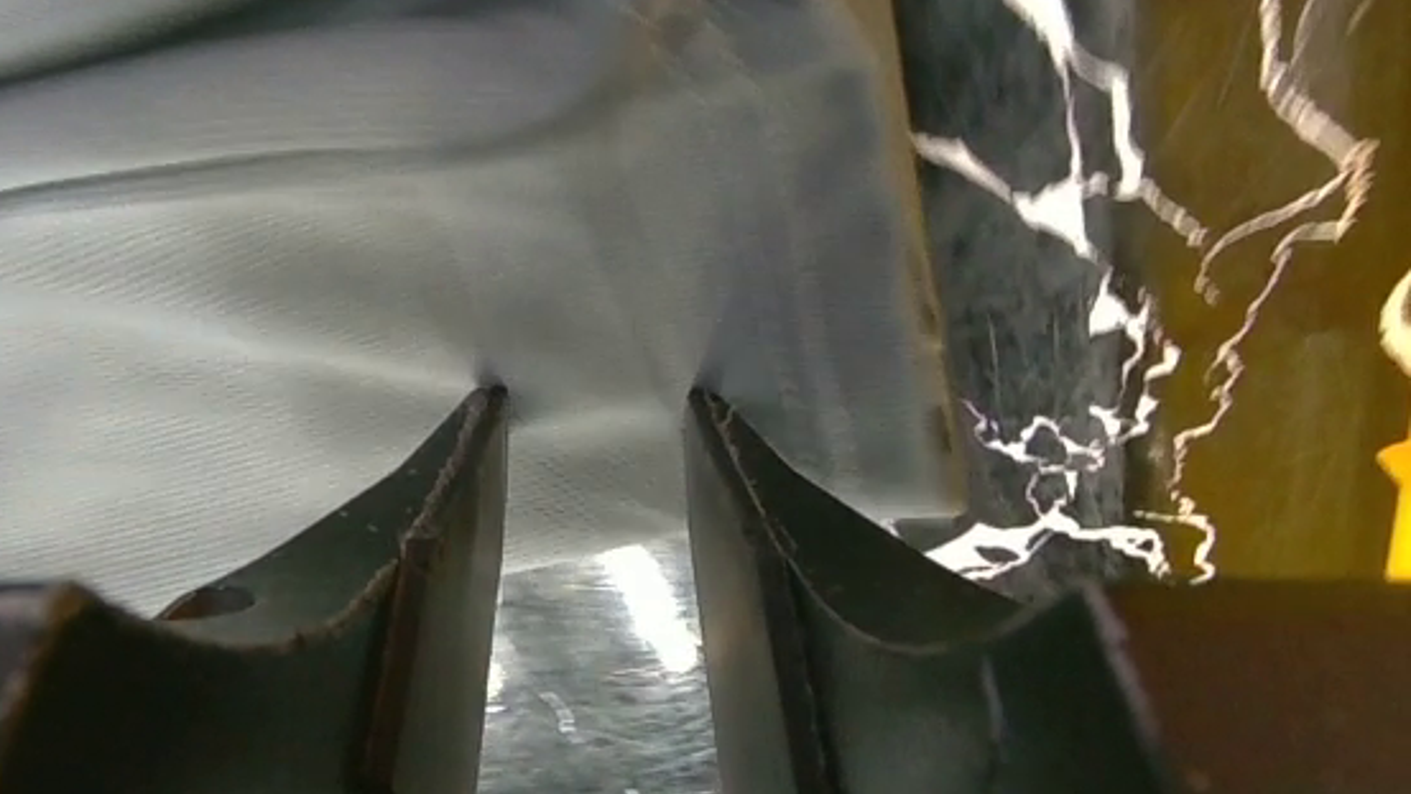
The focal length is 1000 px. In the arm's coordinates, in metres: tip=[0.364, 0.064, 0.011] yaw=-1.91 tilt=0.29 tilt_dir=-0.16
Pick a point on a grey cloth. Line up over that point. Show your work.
Grey cloth: at (131, 292)
Where the gripper would land: (593, 413)
Gap right in the picture ≈ -0.062 m
Gap up in the picture ≈ 0.024 m
Picture right, in the arm's axes = (cos(yaw), sin(yaw)) = (cos(-1.91), sin(-1.91)) = (-0.333, -0.943)
Picture up, in the arm's axes = (-sin(yaw), cos(yaw)) = (0.943, -0.333)
Move = gap right · picture right + gap up · picture up = -0.062 · (-0.333, -0.943) + 0.024 · (0.943, -0.333) = (0.043, 0.050) m
Target = tip + move = (0.364, 0.064) + (0.043, 0.050) = (0.407, 0.114) m
Distance to move = √(0.043² + 0.050²) = 0.066 m
Lined up before the move (within 0.02 m)? 0.066 ≥ 0.02, so no
